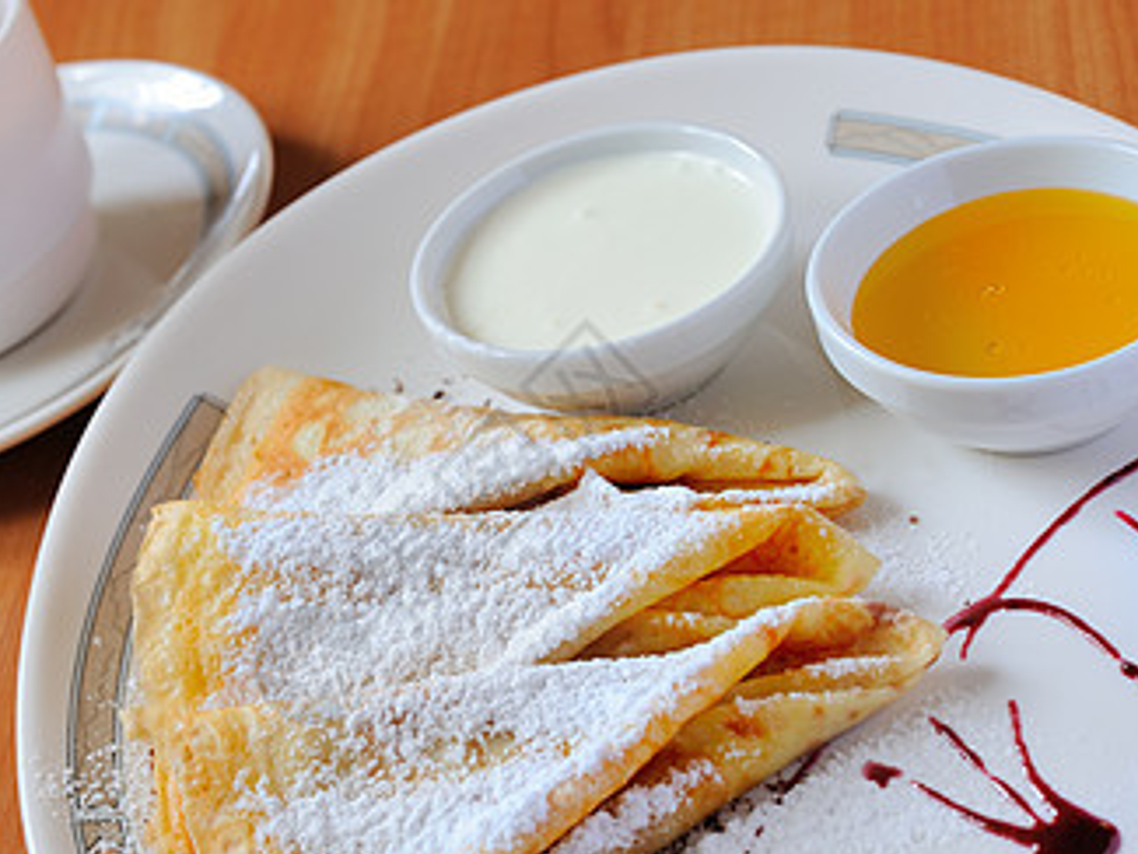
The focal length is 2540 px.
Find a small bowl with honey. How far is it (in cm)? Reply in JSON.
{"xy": [1020, 288], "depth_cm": 42.7}
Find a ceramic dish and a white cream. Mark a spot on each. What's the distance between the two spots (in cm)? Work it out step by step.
Ceramic dish: at (583, 341), depth ≈ 45.7 cm
White cream: at (607, 250), depth ≈ 47.4 cm
Difference across the image ≈ 1.9 cm
Depth difference = 47.4 - 45.7 = 1.7 cm
Distance = √(difference across the image² + depth difference²) = √(1.9² + 1.7²) = 2.5 cm
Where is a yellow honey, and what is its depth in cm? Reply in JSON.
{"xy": [1024, 281], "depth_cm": 42.8}
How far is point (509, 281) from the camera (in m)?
0.48
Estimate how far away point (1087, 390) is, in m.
0.40
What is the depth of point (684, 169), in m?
0.48
